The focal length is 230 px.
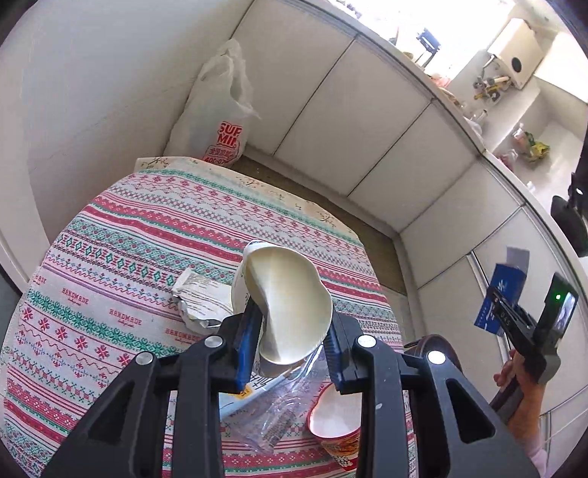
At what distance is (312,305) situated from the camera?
0.105m

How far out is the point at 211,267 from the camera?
1.036 ft

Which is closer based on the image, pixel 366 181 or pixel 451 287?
pixel 451 287

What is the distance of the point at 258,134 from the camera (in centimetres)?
91.7

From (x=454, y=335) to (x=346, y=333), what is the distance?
909mm

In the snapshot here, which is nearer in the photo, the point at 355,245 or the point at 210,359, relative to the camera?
the point at 210,359

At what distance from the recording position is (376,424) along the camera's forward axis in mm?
42

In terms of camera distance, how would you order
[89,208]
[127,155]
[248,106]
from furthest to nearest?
[248,106] → [127,155] → [89,208]

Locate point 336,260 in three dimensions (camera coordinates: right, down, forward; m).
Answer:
(0.088, 0.045, 0.478)

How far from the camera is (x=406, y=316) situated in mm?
956

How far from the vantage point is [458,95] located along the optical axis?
3.484 ft

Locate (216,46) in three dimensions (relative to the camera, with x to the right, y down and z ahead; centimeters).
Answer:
(-26.0, -65.8, 56.1)

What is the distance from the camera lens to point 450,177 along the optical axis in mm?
959

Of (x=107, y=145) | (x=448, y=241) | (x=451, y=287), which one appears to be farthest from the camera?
(x=448, y=241)

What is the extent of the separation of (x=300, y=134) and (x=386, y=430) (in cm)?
99.4

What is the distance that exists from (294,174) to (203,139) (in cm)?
47.1

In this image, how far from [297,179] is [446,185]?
0.764 metres

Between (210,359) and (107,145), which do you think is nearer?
(210,359)

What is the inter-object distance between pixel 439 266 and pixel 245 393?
100.3cm

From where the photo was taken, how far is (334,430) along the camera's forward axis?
21.8 cm

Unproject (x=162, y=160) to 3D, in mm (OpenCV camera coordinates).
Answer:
(-270, -163, 407)

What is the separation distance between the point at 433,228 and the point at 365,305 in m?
0.827

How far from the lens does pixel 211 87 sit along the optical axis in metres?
0.594
